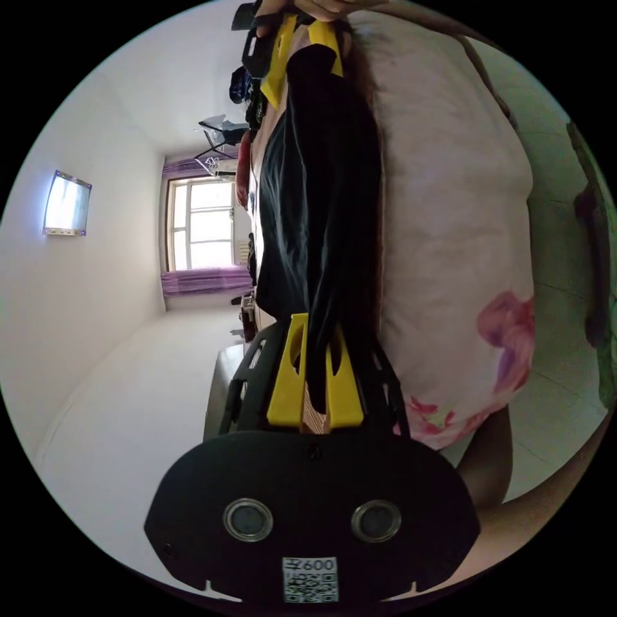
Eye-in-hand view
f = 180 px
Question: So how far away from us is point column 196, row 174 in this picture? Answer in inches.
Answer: The distance between the lens and point column 196, row 174 is 151.0 inches.

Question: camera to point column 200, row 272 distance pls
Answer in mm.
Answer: Point column 200, row 272 lies at roughly 4741 millimetres from the camera.

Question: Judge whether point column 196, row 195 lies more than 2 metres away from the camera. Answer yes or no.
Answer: Yes

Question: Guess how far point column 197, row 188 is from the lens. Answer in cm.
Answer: The estimated depth of point column 197, row 188 from the camera is 422.2 centimetres.

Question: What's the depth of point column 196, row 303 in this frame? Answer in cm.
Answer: Point column 196, row 303 has a depth from the camera of 499.8 centimetres.

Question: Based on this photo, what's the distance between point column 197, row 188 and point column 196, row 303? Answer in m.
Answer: The distance from point column 197, row 188 to point column 196, row 303 is 3.720 metres.

